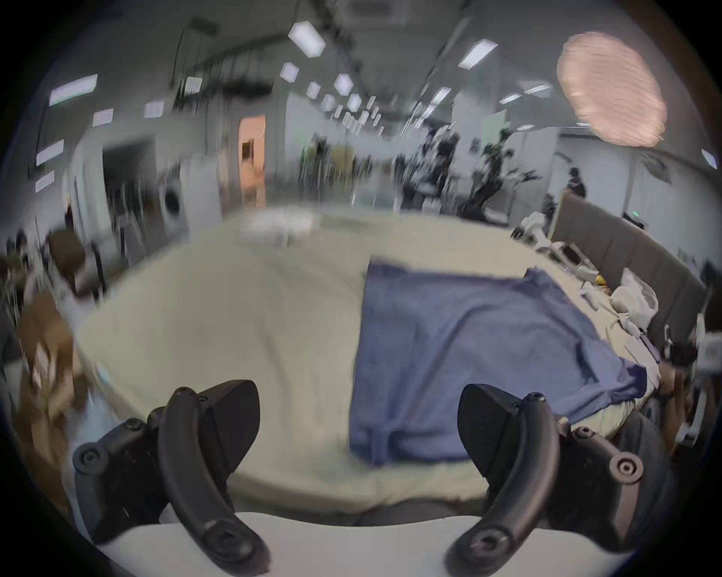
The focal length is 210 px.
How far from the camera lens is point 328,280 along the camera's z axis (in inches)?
19.00

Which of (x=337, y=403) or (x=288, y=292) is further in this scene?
(x=288, y=292)

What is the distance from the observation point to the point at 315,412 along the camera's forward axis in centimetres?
23.6

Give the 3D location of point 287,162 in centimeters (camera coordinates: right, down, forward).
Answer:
(-252.4, -434.0, 616.5)

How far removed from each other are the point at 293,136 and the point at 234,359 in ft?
26.473

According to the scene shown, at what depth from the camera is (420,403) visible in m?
0.246

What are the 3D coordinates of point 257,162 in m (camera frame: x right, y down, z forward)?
(-3.645, -4.426, 6.014)

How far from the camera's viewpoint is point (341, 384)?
272 mm

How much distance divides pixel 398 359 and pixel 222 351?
28.8cm

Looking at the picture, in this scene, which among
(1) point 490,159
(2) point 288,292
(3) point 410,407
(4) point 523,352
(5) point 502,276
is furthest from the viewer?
(1) point 490,159

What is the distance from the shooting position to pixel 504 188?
3.166m

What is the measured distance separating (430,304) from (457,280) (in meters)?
0.148

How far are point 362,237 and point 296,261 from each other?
26.1cm

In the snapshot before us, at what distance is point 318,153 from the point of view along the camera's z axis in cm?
630.3

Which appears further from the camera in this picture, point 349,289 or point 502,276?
point 502,276

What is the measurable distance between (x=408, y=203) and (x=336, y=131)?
15.100 ft

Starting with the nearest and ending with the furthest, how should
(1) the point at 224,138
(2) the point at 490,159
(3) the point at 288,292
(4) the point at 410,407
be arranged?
1. (4) the point at 410,407
2. (3) the point at 288,292
3. (2) the point at 490,159
4. (1) the point at 224,138

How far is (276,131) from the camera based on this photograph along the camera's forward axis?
5.479 meters

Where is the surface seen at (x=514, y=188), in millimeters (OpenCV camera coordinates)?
(2696, -1796, 2855)

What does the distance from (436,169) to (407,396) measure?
433.8 centimetres

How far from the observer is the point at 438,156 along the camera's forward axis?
3344mm

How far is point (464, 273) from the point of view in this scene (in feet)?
1.810

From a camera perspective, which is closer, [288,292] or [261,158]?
[288,292]
